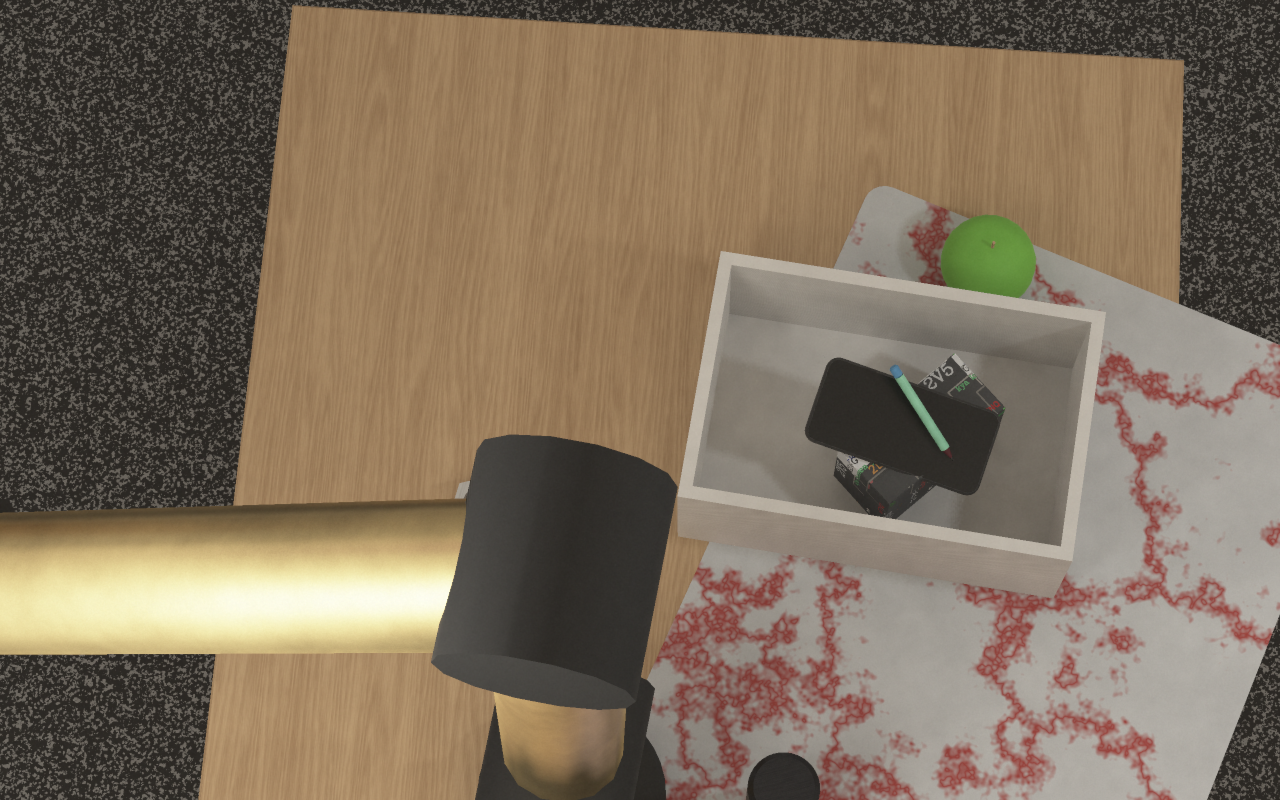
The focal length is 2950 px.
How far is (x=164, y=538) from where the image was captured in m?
1.645

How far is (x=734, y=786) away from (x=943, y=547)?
0.817ft

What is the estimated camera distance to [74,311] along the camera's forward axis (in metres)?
3.161

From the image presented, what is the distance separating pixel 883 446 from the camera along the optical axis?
2273mm

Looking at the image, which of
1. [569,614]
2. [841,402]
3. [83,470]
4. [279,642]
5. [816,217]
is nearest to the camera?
[569,614]

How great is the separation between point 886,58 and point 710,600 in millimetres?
487

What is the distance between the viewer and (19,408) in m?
3.130

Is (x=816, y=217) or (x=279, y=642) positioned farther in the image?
(x=816, y=217)

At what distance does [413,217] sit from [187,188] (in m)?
0.834

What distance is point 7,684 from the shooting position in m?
3.042

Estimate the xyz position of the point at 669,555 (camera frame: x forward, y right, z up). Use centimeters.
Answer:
(234.2, 2.3, -12.3)

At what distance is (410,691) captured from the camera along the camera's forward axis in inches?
91.03

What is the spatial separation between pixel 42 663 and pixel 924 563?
1137mm

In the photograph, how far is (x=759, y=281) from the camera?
7.579 feet

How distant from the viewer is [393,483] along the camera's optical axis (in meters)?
2.362

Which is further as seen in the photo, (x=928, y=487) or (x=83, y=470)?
(x=83, y=470)

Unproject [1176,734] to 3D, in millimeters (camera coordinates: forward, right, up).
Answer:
(2292, 417, -260)
